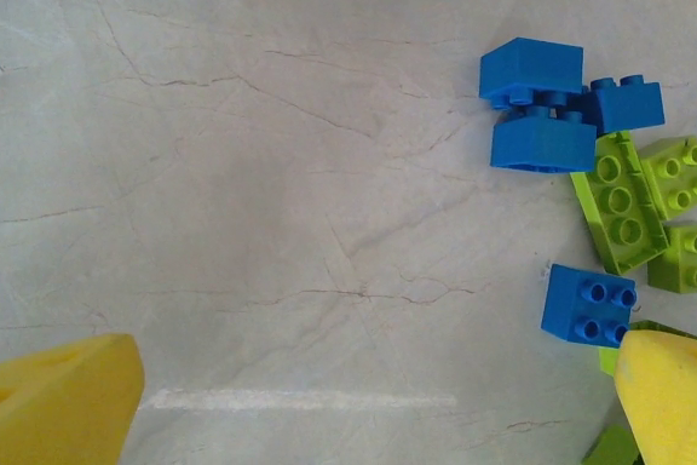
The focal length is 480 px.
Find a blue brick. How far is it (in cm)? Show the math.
Position in the image: (587, 304)
Endpoints: (581, 343), (595, 272)
Size in the image = sqrt((595 - 581)^2 + (343 - 272)^2) = 72 px
Physical size: about 3.1 cm
Distance = focal length * physical size / size in the image = 480 * 3.1 / 72 = 20.7 cm
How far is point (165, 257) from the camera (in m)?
0.182
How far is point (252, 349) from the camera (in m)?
0.189
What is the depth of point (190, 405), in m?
0.183
